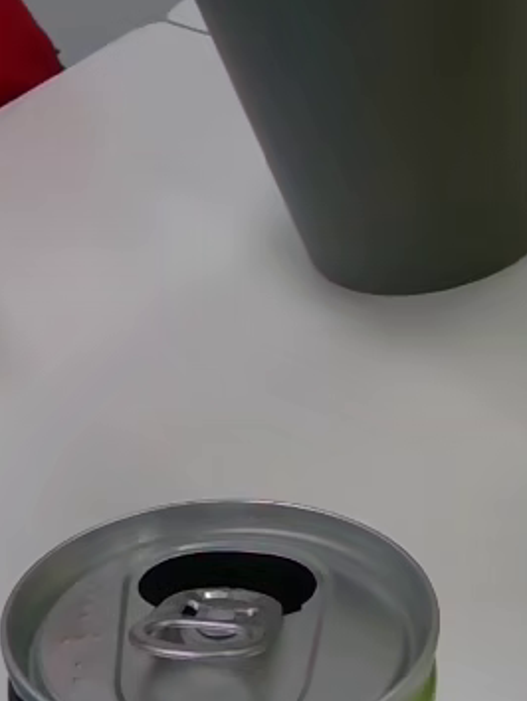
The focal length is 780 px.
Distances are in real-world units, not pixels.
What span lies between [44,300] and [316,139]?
0.845 feet

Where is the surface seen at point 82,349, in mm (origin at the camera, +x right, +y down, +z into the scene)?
(-117, 0, 505)

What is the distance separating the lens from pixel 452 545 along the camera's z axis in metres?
0.316

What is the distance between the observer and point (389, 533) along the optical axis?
330 mm

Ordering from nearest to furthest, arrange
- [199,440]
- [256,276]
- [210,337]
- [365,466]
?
[365,466]
[199,440]
[210,337]
[256,276]

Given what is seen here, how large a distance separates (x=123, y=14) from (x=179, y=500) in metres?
1.718

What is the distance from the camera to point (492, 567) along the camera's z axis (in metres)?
0.303

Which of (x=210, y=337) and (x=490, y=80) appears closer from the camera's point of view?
(x=490, y=80)

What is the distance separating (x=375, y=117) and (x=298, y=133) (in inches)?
1.68

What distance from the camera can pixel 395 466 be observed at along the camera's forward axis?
35.7 cm

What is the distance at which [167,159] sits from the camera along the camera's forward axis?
0.682 metres

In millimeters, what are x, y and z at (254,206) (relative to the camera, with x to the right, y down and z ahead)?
(-7, -101, 576)

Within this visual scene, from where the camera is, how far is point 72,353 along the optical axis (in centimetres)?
50.4

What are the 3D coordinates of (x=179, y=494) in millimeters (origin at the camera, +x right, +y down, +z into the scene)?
(-42, 72, 381)

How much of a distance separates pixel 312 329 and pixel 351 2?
0.565 ft

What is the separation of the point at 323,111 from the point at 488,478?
18.4 cm

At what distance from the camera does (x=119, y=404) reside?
450 mm

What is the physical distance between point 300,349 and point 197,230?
17.3 cm

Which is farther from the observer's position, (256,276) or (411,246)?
(256,276)

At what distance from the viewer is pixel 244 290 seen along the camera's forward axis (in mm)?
503

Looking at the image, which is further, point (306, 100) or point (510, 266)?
point (510, 266)

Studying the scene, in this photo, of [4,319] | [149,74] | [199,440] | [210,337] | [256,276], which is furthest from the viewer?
[149,74]

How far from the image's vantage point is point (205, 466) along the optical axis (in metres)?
0.391
